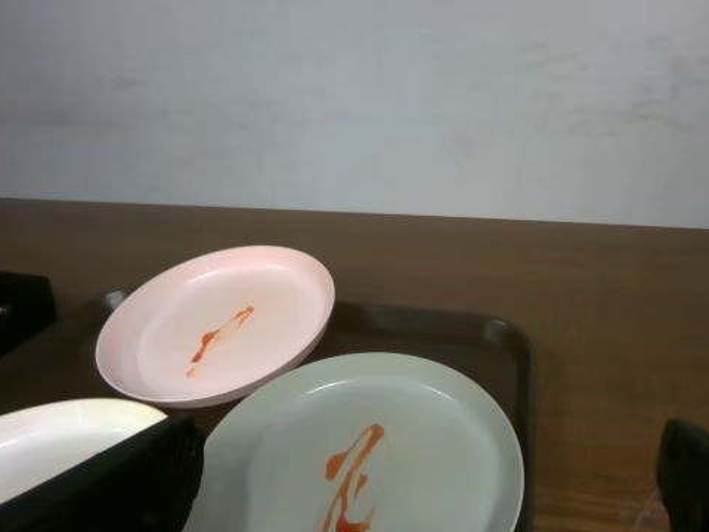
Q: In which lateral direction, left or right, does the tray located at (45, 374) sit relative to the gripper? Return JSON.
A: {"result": "left"}
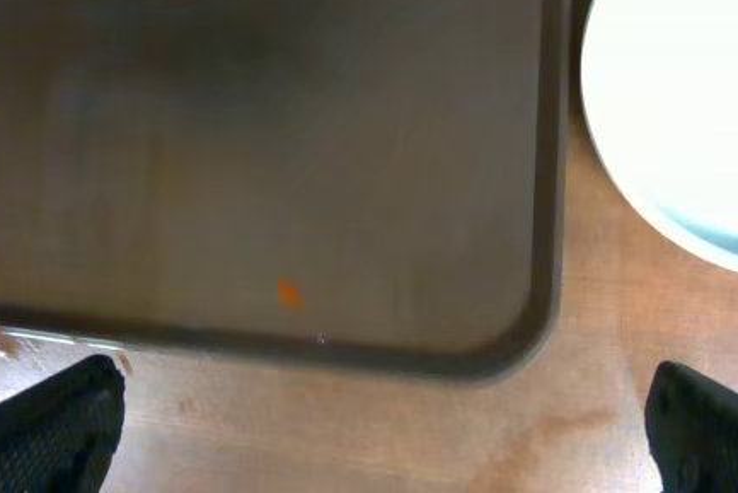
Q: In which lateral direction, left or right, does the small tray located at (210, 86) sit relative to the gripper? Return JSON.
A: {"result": "left"}
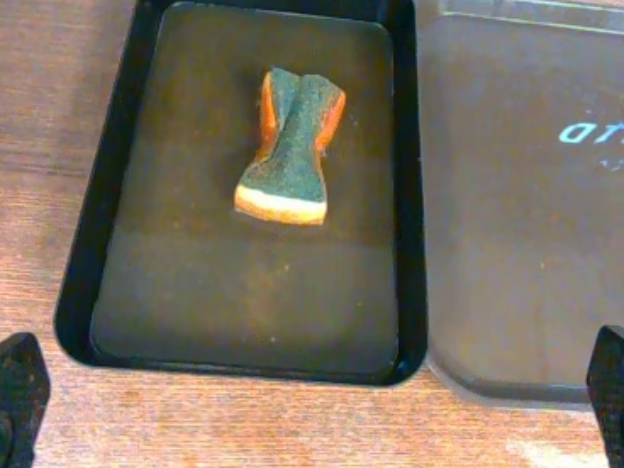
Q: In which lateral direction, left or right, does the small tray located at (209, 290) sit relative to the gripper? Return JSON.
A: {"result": "left"}
